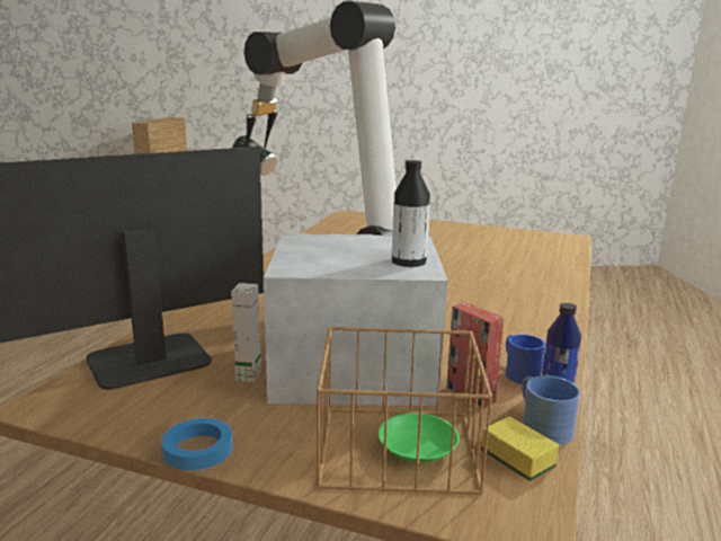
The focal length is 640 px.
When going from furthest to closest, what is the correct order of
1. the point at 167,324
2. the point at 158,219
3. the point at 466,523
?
the point at 167,324, the point at 158,219, the point at 466,523

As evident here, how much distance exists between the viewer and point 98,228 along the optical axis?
1176 mm

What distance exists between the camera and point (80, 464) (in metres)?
2.44

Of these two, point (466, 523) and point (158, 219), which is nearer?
point (466, 523)

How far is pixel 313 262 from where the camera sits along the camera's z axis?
3.834ft

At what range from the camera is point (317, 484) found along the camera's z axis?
940mm

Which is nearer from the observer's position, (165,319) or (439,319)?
(439,319)

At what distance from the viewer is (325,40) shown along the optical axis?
4.803 feet

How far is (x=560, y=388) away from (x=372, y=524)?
42.6 centimetres

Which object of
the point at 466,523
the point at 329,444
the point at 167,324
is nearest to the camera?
the point at 466,523

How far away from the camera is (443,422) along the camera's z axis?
1.07 meters

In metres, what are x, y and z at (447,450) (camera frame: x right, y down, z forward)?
(0.139, 0.286, 1.016)

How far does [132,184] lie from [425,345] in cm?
61.5

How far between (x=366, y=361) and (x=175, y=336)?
49.4 cm

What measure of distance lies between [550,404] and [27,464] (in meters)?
2.17

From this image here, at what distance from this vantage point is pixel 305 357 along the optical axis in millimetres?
1133

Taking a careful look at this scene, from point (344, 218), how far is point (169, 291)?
123.6 centimetres

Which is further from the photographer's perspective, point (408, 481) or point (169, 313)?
point (169, 313)

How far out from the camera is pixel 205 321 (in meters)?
1.50

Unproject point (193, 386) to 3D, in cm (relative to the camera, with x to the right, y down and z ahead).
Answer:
(-31.8, 22.0, 121.6)

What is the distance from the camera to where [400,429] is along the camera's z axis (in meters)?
1.07

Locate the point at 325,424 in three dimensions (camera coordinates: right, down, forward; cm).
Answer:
(-5.7, 24.7, 102.4)

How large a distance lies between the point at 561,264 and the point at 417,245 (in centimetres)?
97.6
